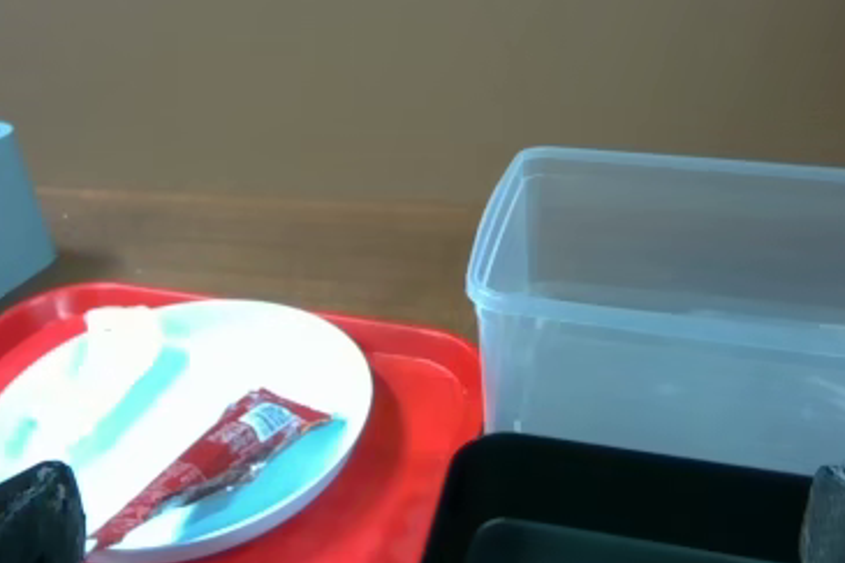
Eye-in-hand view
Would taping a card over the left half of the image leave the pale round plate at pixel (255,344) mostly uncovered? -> no
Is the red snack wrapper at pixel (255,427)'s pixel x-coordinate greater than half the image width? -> no
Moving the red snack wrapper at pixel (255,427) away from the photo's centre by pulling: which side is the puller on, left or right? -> left
